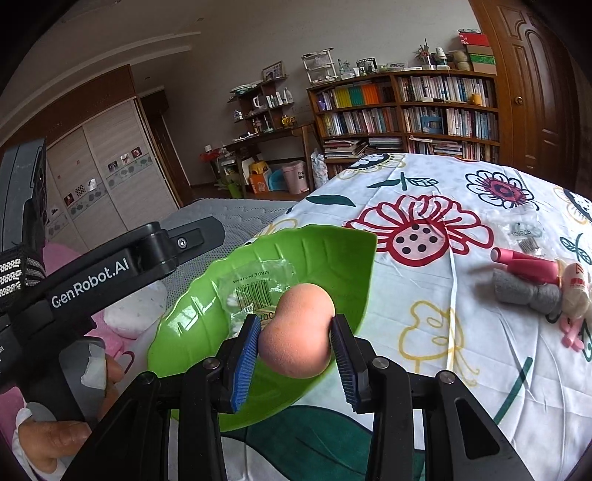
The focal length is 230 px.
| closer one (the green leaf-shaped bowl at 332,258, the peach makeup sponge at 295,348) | peach makeup sponge |
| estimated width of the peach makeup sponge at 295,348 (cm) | 3.1 |
